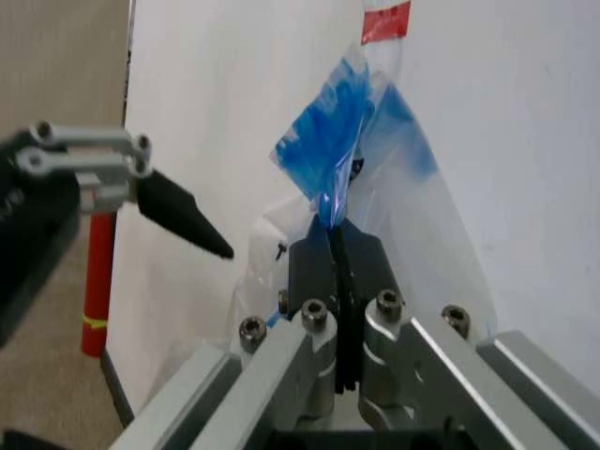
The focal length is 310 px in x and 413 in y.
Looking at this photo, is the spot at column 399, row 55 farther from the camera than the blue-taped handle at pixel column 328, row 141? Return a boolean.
true
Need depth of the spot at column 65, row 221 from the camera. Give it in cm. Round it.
14 cm
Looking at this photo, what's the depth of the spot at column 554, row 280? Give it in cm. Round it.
21 cm
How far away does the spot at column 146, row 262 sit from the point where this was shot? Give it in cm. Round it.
71 cm
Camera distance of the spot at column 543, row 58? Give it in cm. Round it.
21 cm
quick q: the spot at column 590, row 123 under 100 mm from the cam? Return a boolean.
false
